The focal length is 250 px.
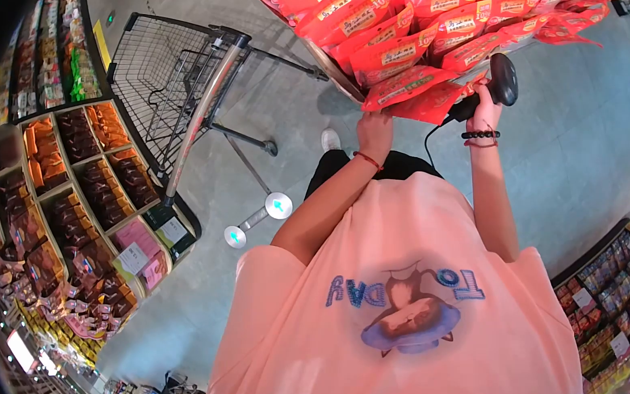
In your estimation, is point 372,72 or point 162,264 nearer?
point 372,72

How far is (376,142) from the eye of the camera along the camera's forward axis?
1.443ft

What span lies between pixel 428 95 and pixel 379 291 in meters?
0.339

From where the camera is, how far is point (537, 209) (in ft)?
3.953

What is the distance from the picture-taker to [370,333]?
168 mm

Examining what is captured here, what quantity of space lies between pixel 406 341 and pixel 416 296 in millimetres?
49

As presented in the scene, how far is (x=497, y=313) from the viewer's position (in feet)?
0.495

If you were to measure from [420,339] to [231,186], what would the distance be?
1.583 m

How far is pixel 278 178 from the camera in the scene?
59.12 inches

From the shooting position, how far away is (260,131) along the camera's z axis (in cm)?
138.3

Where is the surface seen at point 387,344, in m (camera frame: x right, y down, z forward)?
(0.052, 0.111, 0.157)

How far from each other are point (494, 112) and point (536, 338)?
13.29 inches

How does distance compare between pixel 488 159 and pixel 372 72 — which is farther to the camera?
pixel 372 72

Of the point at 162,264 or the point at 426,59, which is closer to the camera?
the point at 426,59

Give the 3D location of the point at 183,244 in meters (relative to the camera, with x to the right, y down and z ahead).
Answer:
(-0.903, 0.296, 1.496)

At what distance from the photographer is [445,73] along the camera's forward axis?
1.069 ft

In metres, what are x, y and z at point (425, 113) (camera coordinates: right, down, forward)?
(0.162, -0.129, 0.334)

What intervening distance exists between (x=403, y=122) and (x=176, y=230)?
1.551 metres

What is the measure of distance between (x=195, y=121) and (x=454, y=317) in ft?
1.915

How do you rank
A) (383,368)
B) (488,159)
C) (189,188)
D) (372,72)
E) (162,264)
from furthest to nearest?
(189,188), (162,264), (372,72), (488,159), (383,368)

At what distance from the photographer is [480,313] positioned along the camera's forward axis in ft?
0.508

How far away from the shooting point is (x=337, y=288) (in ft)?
0.695

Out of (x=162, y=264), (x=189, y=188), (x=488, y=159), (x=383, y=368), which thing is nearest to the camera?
(x=383, y=368)
